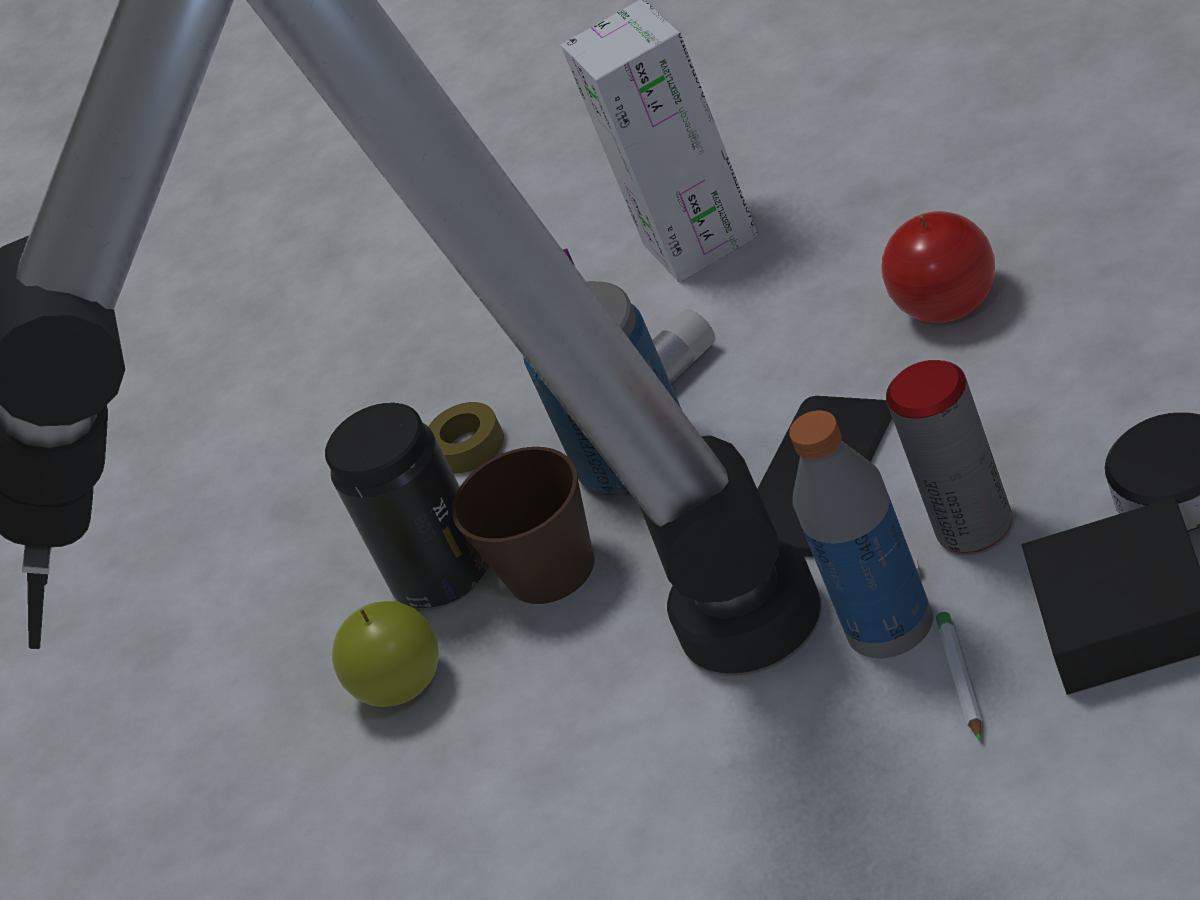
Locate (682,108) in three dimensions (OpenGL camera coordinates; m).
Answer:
(0.061, 0.252, -2.321)

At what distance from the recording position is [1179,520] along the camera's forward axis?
1996mm

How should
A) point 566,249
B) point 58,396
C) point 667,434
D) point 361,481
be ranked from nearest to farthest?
point 58,396, point 667,434, point 361,481, point 566,249

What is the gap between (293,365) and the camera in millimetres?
2488

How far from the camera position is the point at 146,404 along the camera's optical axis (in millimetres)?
2515

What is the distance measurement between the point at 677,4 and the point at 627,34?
38.5 cm

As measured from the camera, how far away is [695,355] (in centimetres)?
231.4

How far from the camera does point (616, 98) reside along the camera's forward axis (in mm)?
2293

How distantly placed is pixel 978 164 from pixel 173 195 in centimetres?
73.6

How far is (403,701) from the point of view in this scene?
214.5cm

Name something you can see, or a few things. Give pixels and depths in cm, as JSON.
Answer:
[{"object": "can", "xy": [949, 455], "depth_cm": 202.7}, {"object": "cup", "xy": [528, 522], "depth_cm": 222.5}]

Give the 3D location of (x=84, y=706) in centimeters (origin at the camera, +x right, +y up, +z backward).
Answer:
(-37.2, -18.5, -227.3)

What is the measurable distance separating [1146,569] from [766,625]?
0.250m

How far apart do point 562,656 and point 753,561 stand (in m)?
0.188

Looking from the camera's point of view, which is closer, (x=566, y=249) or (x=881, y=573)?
(x=881, y=573)

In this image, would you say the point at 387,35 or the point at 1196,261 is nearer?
the point at 387,35

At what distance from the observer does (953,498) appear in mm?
2052

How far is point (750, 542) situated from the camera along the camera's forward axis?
2.014 meters
